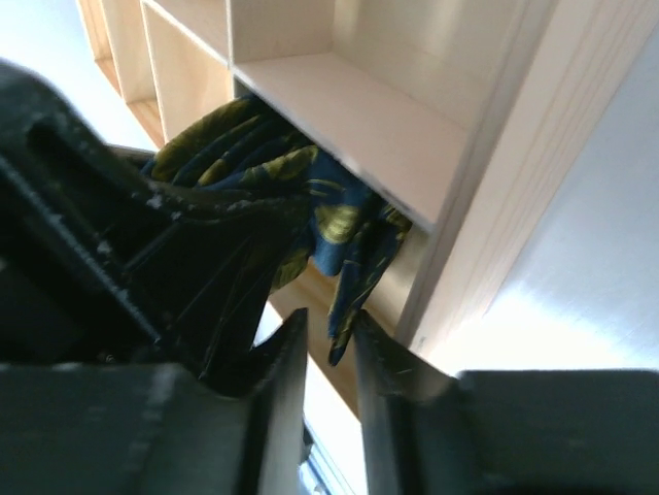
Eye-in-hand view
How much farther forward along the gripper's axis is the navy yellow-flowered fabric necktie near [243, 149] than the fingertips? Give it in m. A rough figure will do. approx. 0.04 meters
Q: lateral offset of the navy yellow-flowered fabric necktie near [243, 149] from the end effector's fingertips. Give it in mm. left 28 millimeters
